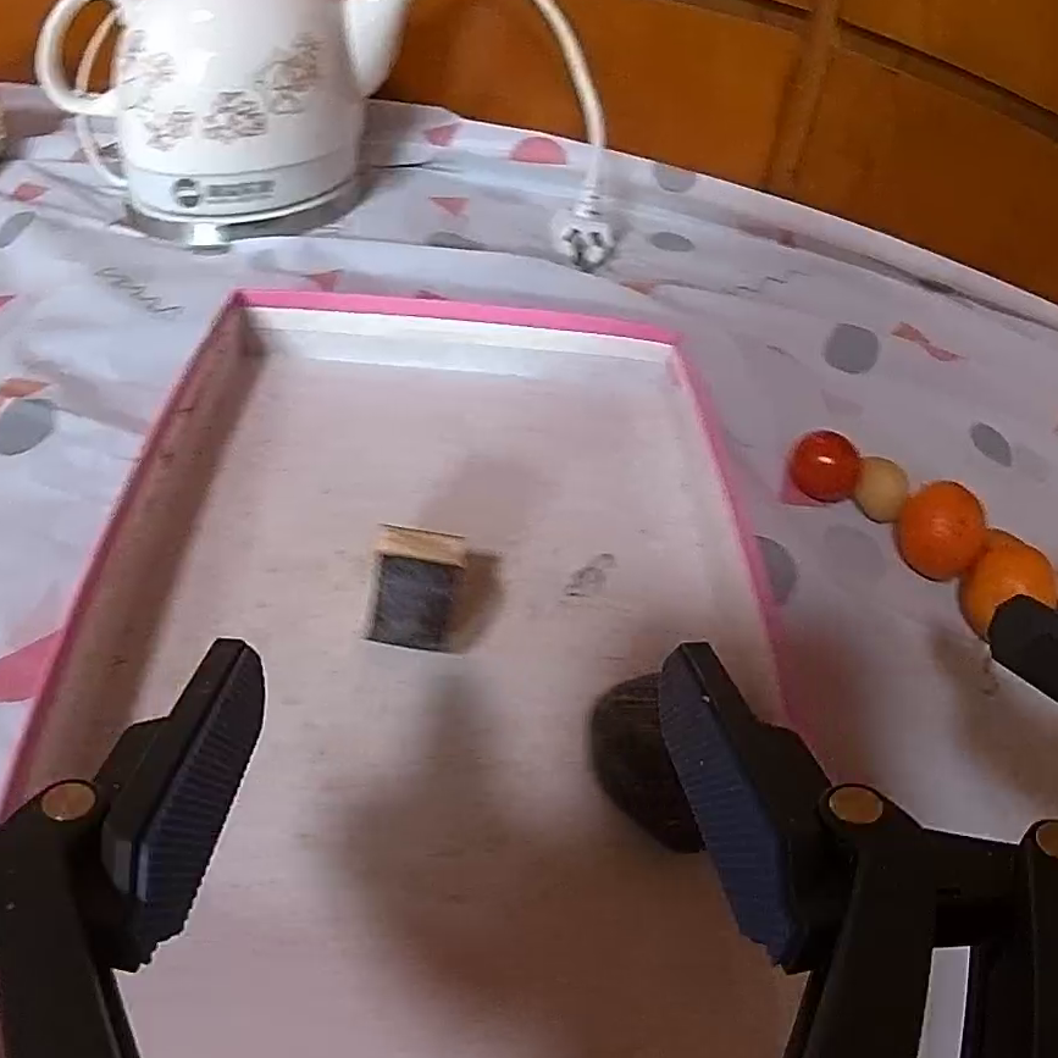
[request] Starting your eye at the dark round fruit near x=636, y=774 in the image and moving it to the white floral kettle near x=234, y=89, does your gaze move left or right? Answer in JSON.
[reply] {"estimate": "left"}
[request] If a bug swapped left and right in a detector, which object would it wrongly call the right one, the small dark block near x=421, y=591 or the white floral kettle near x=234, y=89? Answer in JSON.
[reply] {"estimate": "the white floral kettle"}
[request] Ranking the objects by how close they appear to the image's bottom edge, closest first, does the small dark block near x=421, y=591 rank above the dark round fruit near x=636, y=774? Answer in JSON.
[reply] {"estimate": "no"}
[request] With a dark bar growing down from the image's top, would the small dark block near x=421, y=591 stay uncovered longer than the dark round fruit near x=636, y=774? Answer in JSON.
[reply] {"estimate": "no"}
